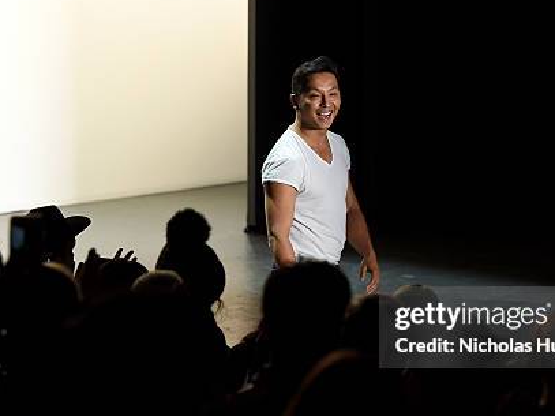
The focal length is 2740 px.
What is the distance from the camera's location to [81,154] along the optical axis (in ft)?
73.9

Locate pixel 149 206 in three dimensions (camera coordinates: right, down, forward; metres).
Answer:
(-1.04, -0.01, 22.34)

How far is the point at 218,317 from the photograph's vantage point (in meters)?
13.5

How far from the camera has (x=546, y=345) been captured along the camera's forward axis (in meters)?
5.73

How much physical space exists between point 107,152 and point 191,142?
6.51 feet

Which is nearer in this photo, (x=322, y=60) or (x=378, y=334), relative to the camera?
(x=378, y=334)

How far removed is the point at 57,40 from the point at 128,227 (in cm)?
230

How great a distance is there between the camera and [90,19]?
22.1 m

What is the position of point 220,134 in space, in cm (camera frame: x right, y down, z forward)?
(-54, -69, 2569)

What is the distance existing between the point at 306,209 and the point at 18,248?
2.89 meters

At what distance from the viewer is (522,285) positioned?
15359 millimetres

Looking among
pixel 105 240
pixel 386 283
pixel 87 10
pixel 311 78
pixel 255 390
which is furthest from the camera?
pixel 87 10

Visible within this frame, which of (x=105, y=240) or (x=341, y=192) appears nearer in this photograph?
(x=341, y=192)

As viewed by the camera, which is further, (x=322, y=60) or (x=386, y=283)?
(x=386, y=283)

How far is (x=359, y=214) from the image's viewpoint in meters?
9.63

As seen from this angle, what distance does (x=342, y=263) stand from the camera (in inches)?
672

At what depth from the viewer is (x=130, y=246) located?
18165mm

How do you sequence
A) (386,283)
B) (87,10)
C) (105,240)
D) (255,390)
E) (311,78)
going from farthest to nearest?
(87,10), (105,240), (386,283), (311,78), (255,390)

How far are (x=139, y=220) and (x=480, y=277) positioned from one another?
17.3 ft

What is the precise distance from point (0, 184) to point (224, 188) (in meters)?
4.36

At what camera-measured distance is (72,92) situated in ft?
72.4

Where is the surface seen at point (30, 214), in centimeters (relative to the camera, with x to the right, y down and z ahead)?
(-68, 2, 754)

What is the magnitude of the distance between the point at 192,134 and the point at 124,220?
4.40m
